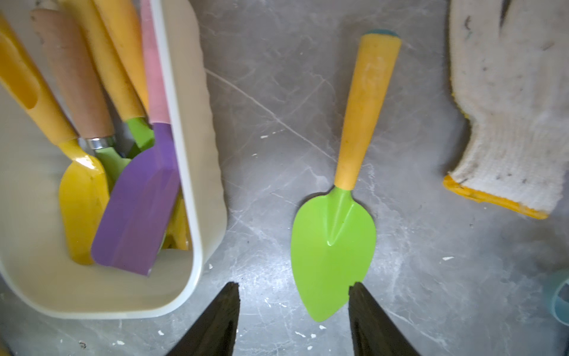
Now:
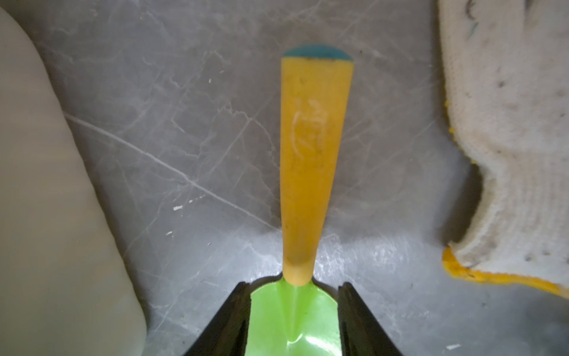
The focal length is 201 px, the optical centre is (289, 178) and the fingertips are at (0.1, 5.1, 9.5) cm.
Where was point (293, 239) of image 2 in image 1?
[349, 151]
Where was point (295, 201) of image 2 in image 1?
[356, 120]
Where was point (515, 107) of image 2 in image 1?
[492, 84]
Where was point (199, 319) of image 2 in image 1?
[263, 223]
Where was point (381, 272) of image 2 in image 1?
[400, 195]
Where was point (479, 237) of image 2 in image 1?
[467, 162]
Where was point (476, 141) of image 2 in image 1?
[468, 100]
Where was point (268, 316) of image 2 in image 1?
[316, 222]
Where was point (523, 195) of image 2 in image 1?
[496, 136]
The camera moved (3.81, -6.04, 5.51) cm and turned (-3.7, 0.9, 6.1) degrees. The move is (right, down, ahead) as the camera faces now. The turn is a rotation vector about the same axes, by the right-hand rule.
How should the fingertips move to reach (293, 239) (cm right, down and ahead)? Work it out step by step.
Same point in image 1: (349, 151)
Lens distortion: small
Corrected for the turn = (349, 151) rotated by (3.7, -0.9, -6.1) degrees = (342, 132)
Parallax in y = 132 − 239 = -107 px
Pixels from centre = 132 − 178 = -46 px
Depth = (focal length × move down − pixels from centre × move ahead) / parallax = (201 × (-6.04) − (-46) × 5.51) / (-107) = (-1214.04 − (-253.46)) / (-107) = -960.58 / (-107) = 9.0 cm
Right of the camera ≈ 0.1 cm
Down from the camera ≈ 2.5 cm
Offset = (right, down, depth) − fingertips = (0.1, 2.5, 9.0) − (0.1, 5.1, 9.5) = (0.0, -2.6, -0.5) cm
Between the fingers? no
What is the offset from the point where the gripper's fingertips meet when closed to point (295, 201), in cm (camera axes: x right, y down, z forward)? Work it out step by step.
Same point in image 1: (356, 120)
Lens distortion: small, but non-square pixels can throw off triangulation
Estimated depth ≈ 8.7 cm
Right of the camera = (x − centre x) × depth / focal length = (295 − 289) × 8.7 / 201 = 0.3 cm
Down from the camera = (y − centre y) × depth / focal length = (201 − 178) × 8.7 / 201 = 1.0 cm
Offset = (right, down, depth) − fingertips = (0.3, 1.0, 8.7) − (0.1, 5.1, 9.5) = (0.2, -4.1, -0.8) cm
Between the fingers? no
